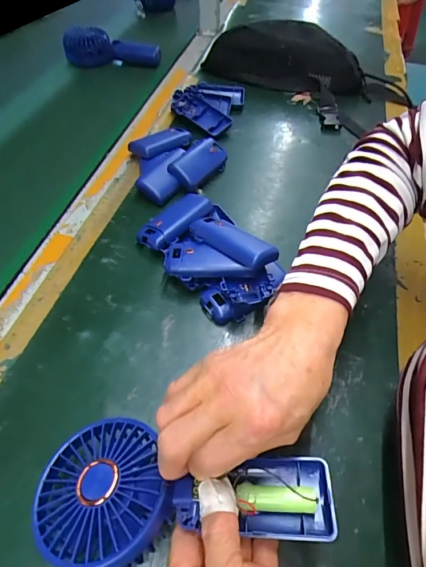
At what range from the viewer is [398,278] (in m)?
0.401

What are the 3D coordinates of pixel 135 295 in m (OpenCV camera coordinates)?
(-0.080, 0.013, 0.375)

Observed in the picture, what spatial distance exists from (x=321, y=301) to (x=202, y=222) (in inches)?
7.17

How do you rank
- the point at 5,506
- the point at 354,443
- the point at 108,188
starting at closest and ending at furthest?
the point at 5,506 < the point at 354,443 < the point at 108,188

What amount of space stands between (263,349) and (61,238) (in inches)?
11.47

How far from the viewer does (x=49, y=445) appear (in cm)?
28.2

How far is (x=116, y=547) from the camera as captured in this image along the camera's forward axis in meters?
0.200

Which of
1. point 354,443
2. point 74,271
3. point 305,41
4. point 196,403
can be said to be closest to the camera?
point 196,403

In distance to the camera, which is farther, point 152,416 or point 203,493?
point 152,416

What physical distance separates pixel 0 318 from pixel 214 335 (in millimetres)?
206

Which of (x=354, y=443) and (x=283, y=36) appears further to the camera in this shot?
(x=283, y=36)

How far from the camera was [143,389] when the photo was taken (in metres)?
0.316

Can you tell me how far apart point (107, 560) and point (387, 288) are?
34.3 cm

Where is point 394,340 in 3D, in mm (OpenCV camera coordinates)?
(177, 56, 356)

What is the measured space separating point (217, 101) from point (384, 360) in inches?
18.63

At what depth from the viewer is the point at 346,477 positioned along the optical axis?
280mm

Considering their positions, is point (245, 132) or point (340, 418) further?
point (245, 132)

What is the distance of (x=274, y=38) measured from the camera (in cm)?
67.1

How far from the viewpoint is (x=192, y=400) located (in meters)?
0.213

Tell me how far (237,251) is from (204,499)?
0.711 ft

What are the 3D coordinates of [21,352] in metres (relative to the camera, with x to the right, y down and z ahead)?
(-0.173, 0.062, 0.330)

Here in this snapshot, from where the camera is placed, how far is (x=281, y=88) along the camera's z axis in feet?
2.216

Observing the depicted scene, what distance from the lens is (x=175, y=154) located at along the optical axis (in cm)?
49.2
